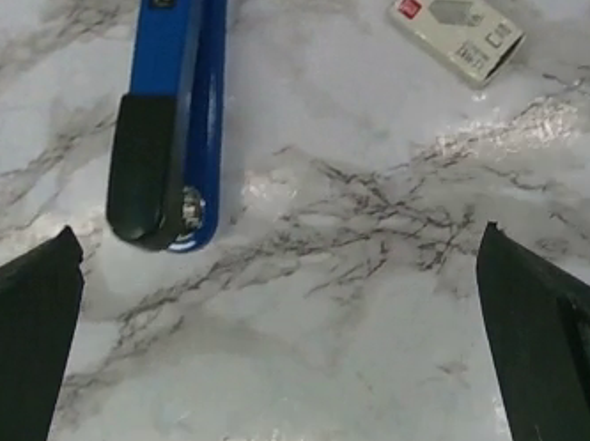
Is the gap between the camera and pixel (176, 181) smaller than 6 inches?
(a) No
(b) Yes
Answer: (a) No
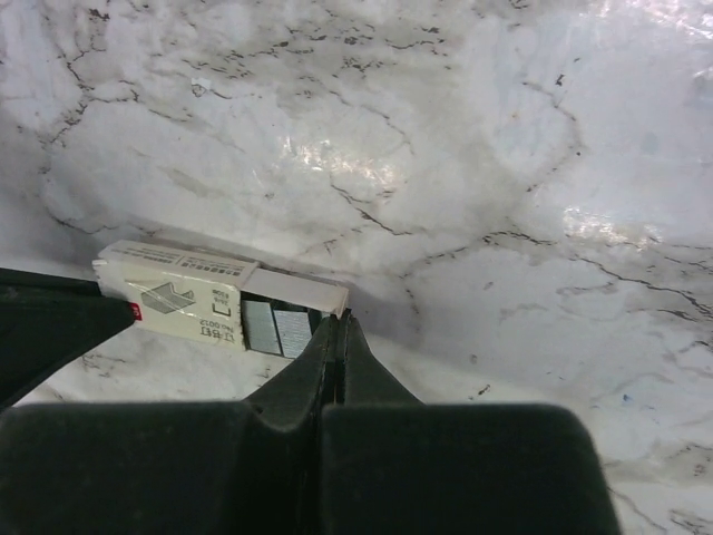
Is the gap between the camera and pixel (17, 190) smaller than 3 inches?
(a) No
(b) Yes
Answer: (a) No
